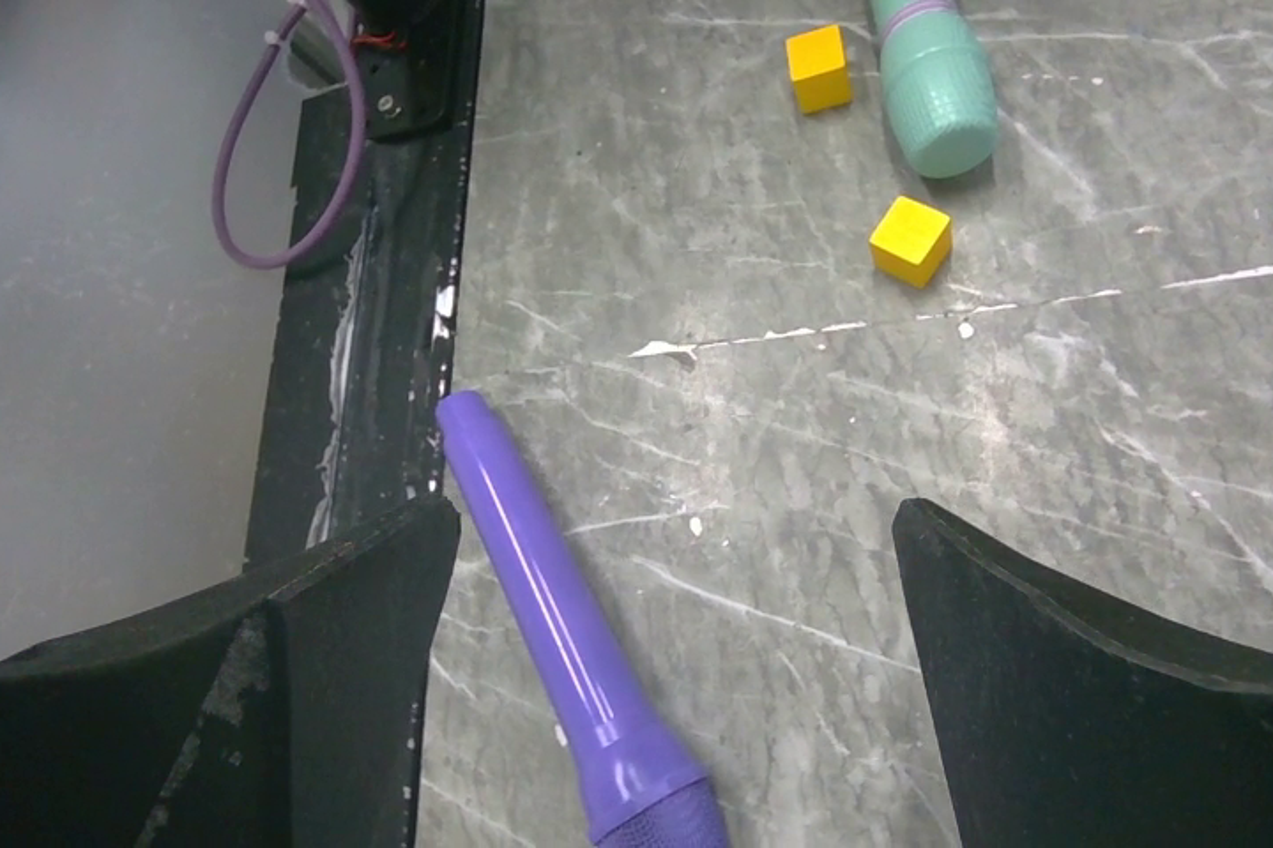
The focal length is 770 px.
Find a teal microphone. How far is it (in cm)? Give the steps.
Location: (936, 69)
Endpoints: (885, 92), (990, 77)
Size in the image = √((990 − 885)² + (92 − 77)²) = 106 px
Physical size ≈ 4.2 cm
Depth = focal length × physical size ÷ size in the image = 770 × 4.2 ÷ 106 = 30.5 cm
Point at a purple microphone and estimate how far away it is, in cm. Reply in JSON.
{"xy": [644, 785], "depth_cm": 27.4}
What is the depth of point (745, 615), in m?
0.322
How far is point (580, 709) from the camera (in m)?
0.295
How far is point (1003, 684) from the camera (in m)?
0.097
